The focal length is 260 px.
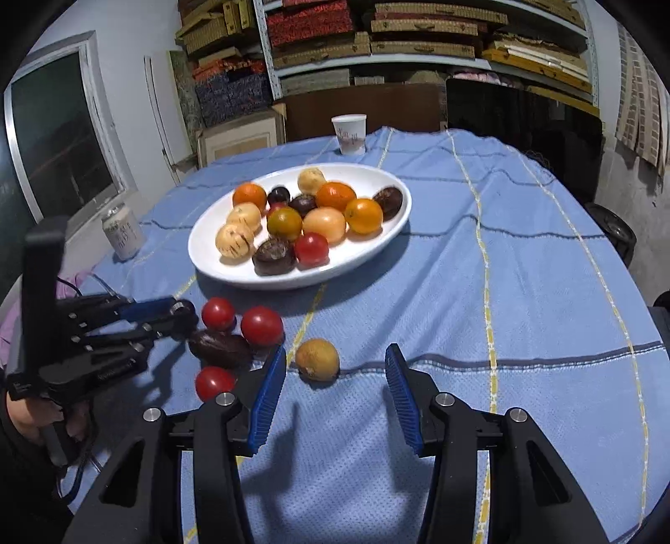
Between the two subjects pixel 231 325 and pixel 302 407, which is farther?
pixel 231 325

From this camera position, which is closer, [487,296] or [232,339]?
[232,339]

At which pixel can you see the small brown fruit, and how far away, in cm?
(317,359), 15.2 cm

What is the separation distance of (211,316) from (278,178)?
0.26 m

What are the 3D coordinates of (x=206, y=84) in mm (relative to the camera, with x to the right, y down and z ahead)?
(-856, -1324, 1152)

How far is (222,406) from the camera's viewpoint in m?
0.07

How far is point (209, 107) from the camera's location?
4.176 ft

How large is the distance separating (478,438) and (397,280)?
0.16 meters

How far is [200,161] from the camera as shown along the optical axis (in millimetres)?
1379

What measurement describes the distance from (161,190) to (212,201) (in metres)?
1.22

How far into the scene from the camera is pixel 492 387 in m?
0.14

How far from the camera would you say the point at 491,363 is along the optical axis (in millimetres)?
147

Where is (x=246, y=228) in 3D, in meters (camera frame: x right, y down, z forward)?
(-0.092, -0.058, 0.248)

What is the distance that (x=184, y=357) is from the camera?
0.19 meters

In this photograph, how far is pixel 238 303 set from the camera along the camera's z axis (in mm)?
227

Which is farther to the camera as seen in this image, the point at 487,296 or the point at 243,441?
the point at 487,296

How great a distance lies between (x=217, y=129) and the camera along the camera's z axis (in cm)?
128.3

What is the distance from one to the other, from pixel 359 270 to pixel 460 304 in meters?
0.10
